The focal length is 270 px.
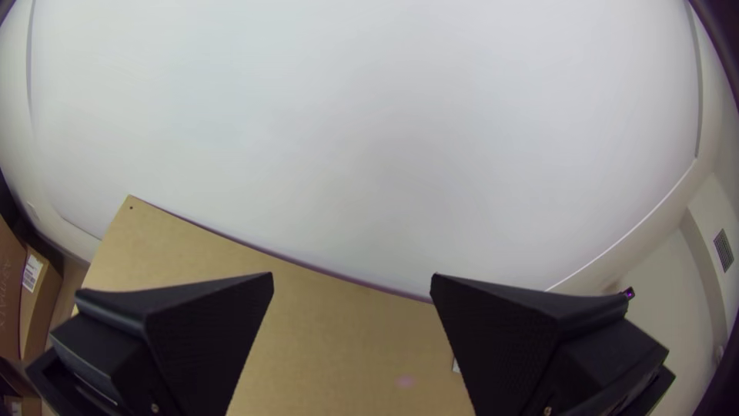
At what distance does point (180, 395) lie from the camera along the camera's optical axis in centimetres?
4.2

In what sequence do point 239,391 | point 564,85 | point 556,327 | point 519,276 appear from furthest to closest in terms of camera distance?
point 519,276
point 239,391
point 564,85
point 556,327

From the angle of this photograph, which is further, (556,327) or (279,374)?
(279,374)

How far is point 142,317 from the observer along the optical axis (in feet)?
0.118

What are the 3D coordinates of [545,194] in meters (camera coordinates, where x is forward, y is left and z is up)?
(0.463, -0.414, 0.036)

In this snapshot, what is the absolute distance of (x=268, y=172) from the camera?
1.329ft

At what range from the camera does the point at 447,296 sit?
9.3cm

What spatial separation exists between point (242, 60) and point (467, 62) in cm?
27.9

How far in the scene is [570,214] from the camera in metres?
0.521

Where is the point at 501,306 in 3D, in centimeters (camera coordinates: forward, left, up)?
(6.0, -4.0, -2.5)

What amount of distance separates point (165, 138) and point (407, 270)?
0.604 metres

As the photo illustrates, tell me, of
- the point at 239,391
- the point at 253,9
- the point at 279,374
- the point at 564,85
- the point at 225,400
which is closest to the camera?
the point at 225,400

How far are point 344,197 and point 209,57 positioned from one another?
309mm

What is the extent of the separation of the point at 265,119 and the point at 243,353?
12.63 inches

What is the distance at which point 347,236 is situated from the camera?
53.7 cm

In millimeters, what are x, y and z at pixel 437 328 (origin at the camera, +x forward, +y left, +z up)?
(709, -252, -349)

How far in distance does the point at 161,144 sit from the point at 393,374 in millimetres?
671

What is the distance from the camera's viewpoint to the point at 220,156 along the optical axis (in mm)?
373

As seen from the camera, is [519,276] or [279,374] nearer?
[279,374]

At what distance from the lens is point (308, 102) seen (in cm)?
31.9

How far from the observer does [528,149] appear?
0.378 m

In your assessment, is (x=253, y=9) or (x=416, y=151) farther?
(x=416, y=151)

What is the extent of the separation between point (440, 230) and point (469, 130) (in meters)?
0.242
